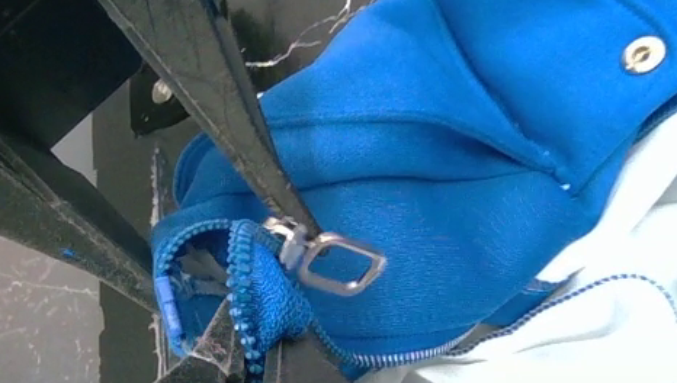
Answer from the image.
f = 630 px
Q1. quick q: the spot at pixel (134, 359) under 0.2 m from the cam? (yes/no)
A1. no

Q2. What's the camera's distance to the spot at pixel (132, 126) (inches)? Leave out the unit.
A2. 17.7

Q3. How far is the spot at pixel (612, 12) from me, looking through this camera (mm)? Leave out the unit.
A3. 250

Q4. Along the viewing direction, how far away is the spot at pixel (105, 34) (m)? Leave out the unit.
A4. 0.161

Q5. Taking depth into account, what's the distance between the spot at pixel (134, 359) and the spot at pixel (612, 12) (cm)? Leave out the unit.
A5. 32.0

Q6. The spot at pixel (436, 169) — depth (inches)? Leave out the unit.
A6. 8.8

